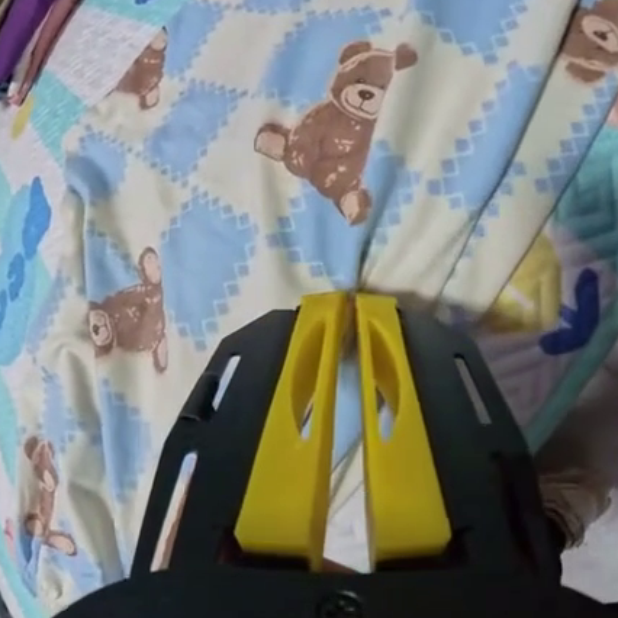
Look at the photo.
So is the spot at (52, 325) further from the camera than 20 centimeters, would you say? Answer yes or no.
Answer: yes
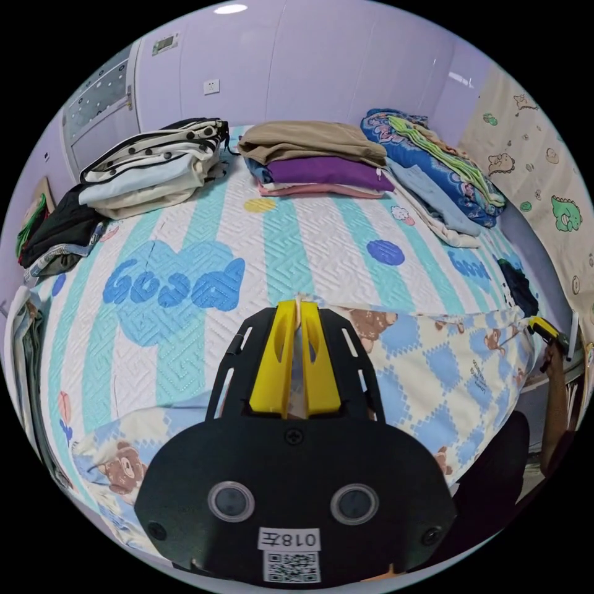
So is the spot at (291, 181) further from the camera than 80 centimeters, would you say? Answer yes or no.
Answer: no
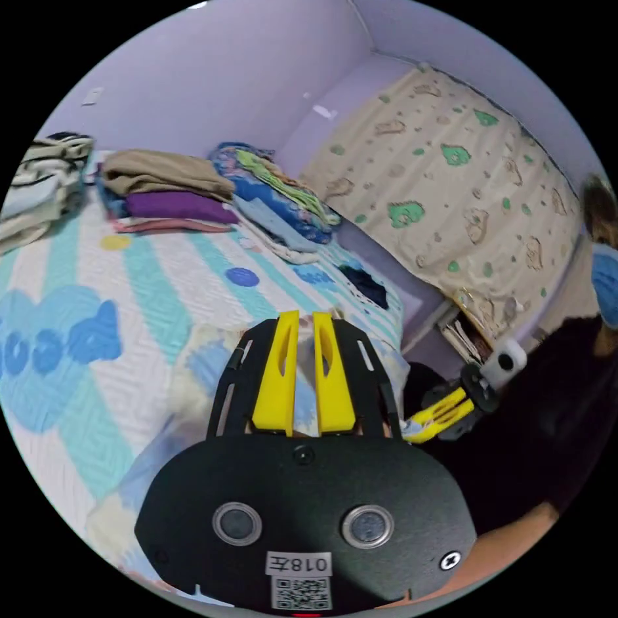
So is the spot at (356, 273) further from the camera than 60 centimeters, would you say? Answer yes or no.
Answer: yes
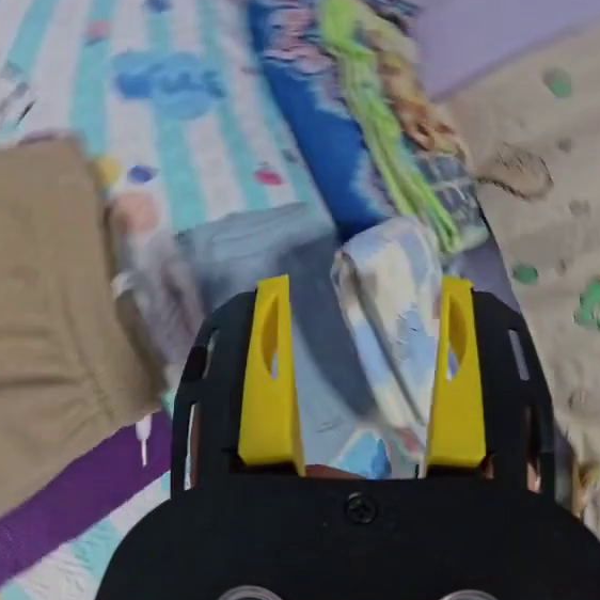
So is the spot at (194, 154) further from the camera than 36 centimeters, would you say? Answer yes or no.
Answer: yes
